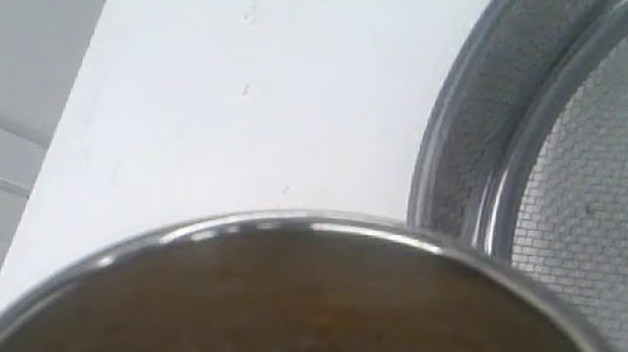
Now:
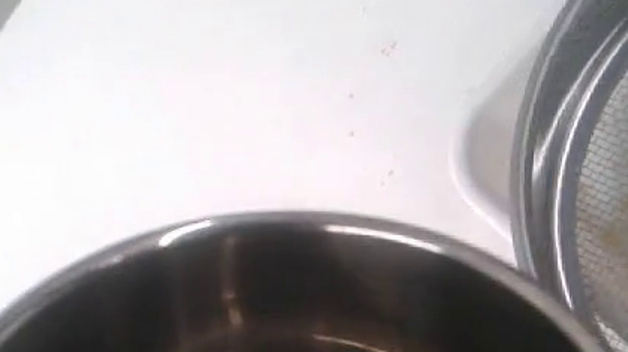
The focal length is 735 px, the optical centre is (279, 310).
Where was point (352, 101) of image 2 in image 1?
hidden
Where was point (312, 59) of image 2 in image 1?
hidden
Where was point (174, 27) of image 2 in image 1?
hidden
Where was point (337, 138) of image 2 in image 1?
hidden
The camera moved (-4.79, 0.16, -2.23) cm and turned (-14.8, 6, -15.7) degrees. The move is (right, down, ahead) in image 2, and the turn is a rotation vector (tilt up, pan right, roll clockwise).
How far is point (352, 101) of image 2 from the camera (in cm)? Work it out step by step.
In image 1: hidden, so can't triangulate
Depth ~ 31.1 cm
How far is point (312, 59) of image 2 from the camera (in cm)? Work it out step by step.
In image 1: hidden, so can't triangulate
Depth ~ 32.4 cm
